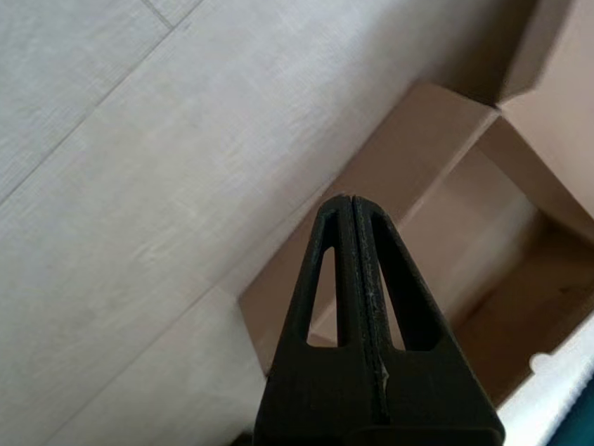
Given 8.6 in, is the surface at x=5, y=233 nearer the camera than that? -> No.
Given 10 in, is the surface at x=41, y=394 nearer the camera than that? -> No.
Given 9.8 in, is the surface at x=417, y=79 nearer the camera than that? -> No.
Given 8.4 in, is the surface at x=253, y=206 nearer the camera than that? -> No.
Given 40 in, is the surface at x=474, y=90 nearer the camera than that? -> Yes.
